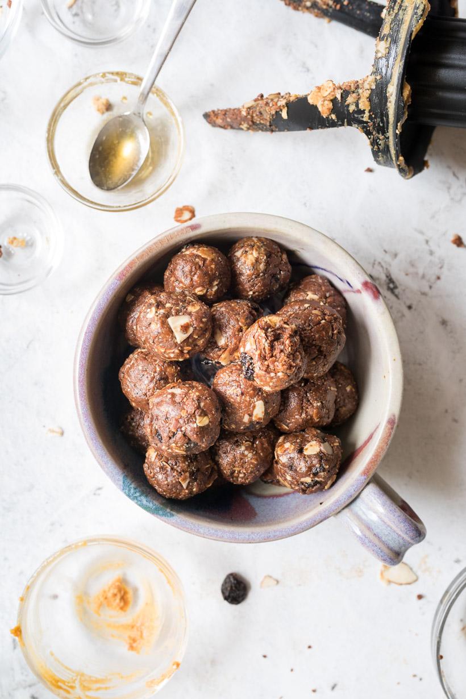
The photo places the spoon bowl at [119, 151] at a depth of 484 mm.
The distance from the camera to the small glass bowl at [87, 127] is 490 mm.
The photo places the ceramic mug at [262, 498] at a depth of 426 mm.
